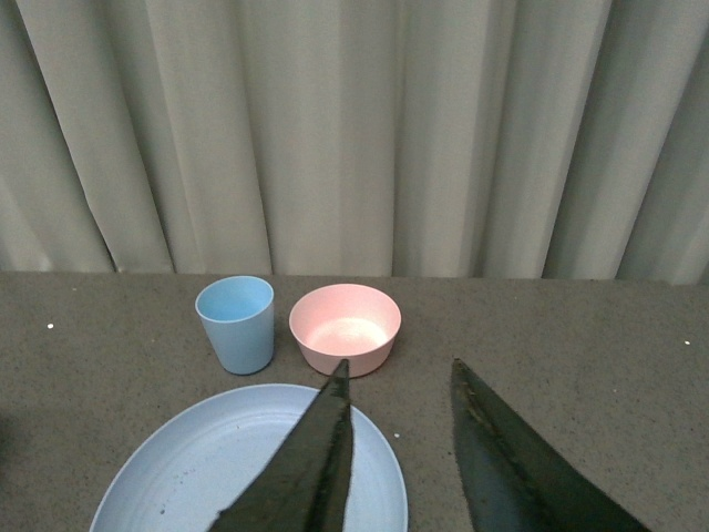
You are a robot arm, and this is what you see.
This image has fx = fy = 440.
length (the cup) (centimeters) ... 10.1
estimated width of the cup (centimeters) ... 6.7
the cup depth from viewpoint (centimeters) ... 47.4
